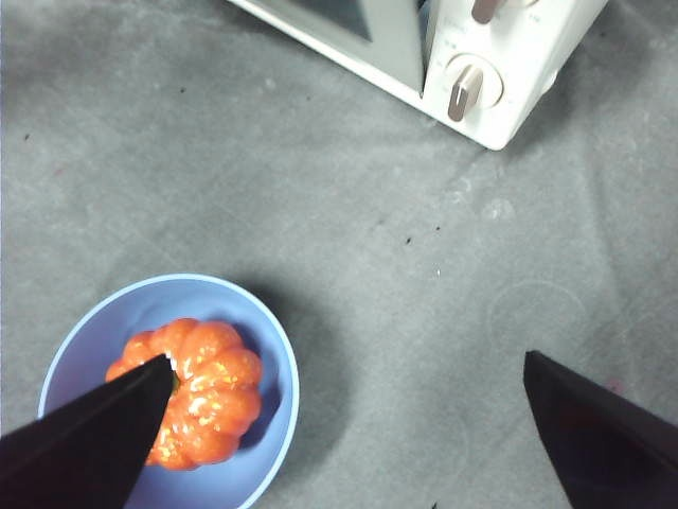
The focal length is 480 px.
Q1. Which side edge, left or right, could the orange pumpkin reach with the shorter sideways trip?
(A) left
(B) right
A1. (A) left

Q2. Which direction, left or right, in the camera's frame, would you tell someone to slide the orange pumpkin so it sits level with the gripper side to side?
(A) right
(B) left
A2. (A) right

